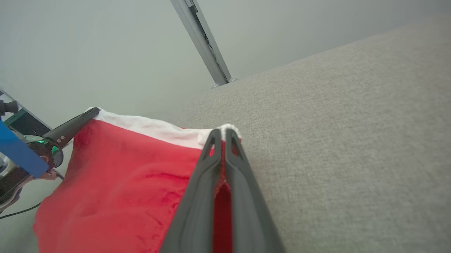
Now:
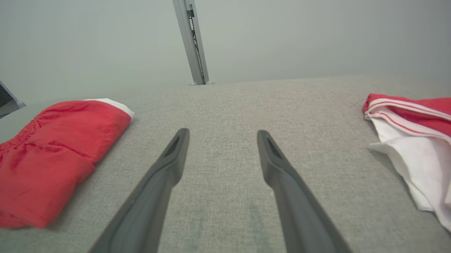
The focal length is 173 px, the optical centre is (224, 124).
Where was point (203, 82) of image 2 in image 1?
[226, 81]
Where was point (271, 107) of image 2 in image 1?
[323, 95]
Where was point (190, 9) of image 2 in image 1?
[191, 4]
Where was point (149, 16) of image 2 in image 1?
[153, 27]
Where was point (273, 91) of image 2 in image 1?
[318, 69]
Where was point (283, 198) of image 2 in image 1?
on the gripper
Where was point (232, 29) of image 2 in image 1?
[243, 11]
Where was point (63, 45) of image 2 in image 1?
[87, 81]
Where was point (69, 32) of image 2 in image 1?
[88, 67]
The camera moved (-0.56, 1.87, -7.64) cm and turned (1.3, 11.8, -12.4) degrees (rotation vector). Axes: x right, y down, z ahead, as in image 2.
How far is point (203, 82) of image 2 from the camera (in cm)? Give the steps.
Match in image 1: (226, 81)
Lens distortion: small
With the camera's turn undone = (226, 81) rotated by (-1.3, -11.8, 12.4) degrees = (199, 82)
Disparity in x = 199 - 203 = -4 px, too small to triangulate
Estimated depth: about 69.0 cm
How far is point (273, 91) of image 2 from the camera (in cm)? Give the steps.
Match in image 1: (318, 69)
Lens distortion: small
With the camera's turn undone = (318, 69) rotated by (-1.3, -11.8, 12.4) degrees = (284, 94)
Disparity in x = 284 - 273 = 11 px
Pixels from centre = 284 - 224 = 60 px
Depth = (focal length * move right - pixels from centre * move ahead) / disparity = (173 * (-0.56) - 60 * (-7.64)) / 11 = (-96.88 - (-458.4)) / 11 = 361.52 / 11 = 32.9 cm
